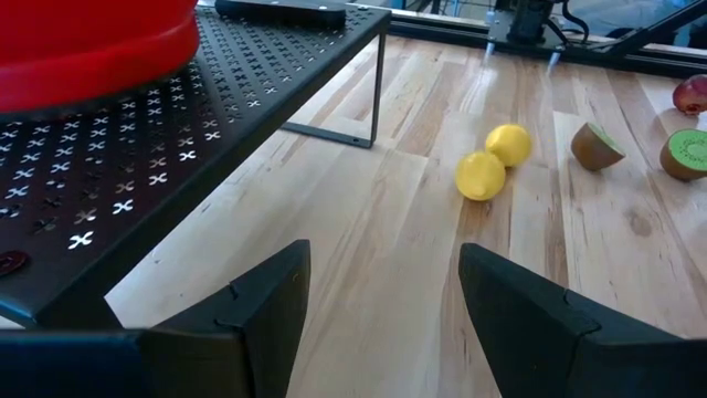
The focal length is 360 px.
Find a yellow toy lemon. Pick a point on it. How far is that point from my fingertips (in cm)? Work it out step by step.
Where the fingertips would meet: pixel (388, 265), depth ≈ 11.0 cm
Yellow toy lemon: pixel (479, 177), depth ≈ 31.3 cm
Forward = object depth − fingertip depth = 31.3 − 11.0 = 20.3 cm
Right of the fingertips ≈ 9.9 cm
Down from the fingertips ≈ -4.1 cm
Straight-line distance = √(forward² + right² + down²) = √(20.3² + 9.9² + (-4.1)²) = 23.0 cm
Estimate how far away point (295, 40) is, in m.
0.245
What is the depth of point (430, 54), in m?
0.607
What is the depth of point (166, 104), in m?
0.174
